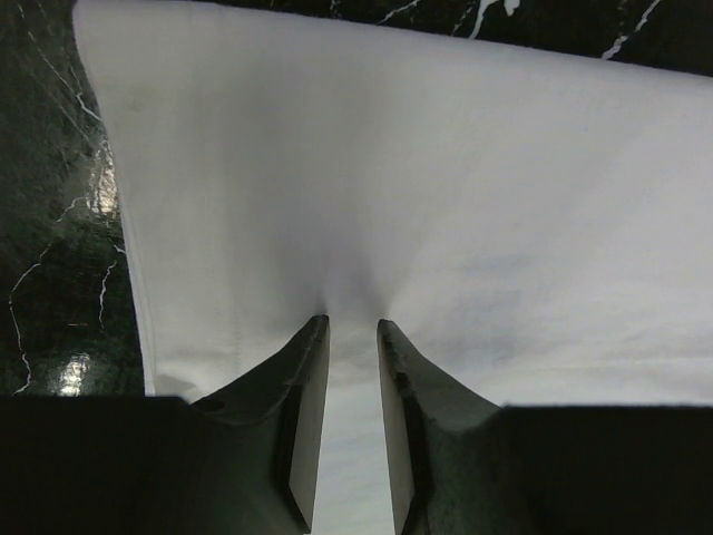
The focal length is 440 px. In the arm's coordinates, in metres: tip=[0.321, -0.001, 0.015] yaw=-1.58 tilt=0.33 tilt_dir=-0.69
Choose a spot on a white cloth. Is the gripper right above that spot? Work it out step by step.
White cloth: pixel (506, 201)
Going straight down, the gripper lands at: (349, 317)
Gap right in the image ≈ 0.051 m
Gap up in the image ≈ 0.041 m
Image right, in the arm's axes = (cos(yaw), sin(yaw)) = (cos(-1.58), sin(-1.58)) = (-0.009, -1.000)
Image up, in the arm's axes = (-sin(yaw), cos(yaw)) = (1.000, -0.009)
Move = gap right · image right + gap up · image up = 0.051 · (-0.009, -1.000) + 0.041 · (1.000, -0.009) = (0.041, -0.051) m
Target = tip + move = (0.321, -0.001) + (0.041, -0.051) = (0.362, -0.052) m
Distance to move = √(0.041² + (-0.051)²) = 0.065 m
Lined up (within 0.02 m)? 0.065 ≥ 0.02, so no
